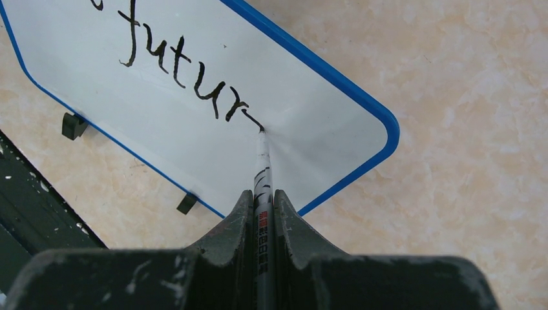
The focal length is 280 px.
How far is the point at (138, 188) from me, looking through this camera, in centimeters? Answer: 32.1
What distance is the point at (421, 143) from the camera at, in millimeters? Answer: 333
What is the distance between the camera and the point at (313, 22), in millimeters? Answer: 317
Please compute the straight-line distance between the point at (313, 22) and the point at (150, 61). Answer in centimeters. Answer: 20.1
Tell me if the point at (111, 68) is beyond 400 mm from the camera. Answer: nope
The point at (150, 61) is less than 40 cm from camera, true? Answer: yep
